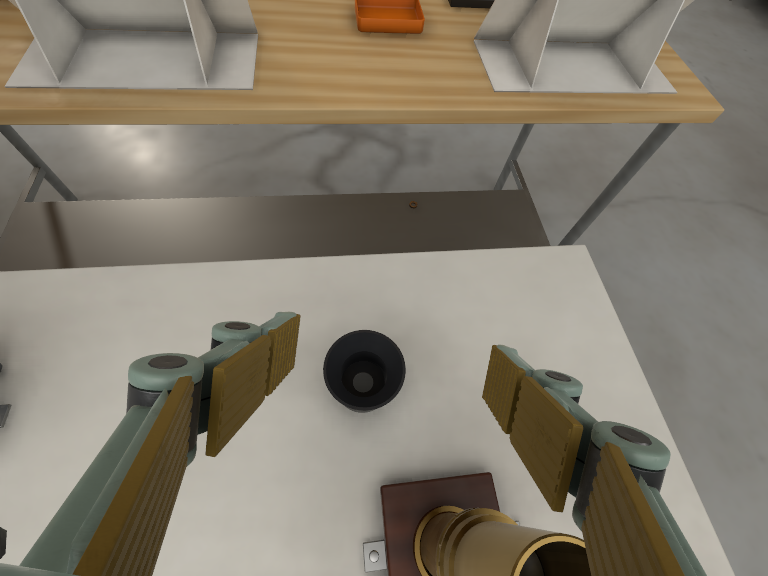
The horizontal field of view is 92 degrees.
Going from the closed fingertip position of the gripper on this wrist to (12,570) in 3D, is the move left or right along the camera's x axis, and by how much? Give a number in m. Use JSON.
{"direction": "left", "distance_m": 0.031}

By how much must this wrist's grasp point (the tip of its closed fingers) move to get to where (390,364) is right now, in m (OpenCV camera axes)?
(0.003, 0.042, 0.209)

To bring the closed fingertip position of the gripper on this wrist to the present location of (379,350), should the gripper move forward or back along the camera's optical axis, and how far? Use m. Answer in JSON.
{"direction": "forward", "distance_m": 0.216}

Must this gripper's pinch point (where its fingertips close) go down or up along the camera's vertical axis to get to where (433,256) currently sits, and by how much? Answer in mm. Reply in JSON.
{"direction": "up", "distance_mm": 89}

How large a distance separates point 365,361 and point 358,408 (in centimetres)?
8.6

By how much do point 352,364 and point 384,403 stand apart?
0.282ft

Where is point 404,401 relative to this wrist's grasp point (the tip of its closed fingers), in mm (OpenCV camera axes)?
(20, 94, 246)

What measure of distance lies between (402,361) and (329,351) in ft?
0.256

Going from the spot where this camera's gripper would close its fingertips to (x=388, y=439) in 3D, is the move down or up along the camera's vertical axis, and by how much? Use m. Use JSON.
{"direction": "down", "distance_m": 0.130}

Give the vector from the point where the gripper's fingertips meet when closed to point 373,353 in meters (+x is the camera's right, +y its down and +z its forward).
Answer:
(-0.016, 0.032, 0.221)

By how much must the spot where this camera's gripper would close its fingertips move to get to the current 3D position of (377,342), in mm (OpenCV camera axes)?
(-11, 18, 214)

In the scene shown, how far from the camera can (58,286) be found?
1.568 feet

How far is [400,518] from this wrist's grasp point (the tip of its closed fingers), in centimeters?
25.5

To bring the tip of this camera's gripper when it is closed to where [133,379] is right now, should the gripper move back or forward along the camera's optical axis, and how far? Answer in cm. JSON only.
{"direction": "back", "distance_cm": 8.6}

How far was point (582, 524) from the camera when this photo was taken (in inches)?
4.60

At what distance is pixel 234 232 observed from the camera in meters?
1.325

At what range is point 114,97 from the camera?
0.662 m

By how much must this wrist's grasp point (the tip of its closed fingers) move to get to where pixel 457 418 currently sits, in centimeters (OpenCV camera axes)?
(8.3, 11.2, 24.2)

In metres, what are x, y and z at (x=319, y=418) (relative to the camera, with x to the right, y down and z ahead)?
(-0.074, 0.150, 0.425)

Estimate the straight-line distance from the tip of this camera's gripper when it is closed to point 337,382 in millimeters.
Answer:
209
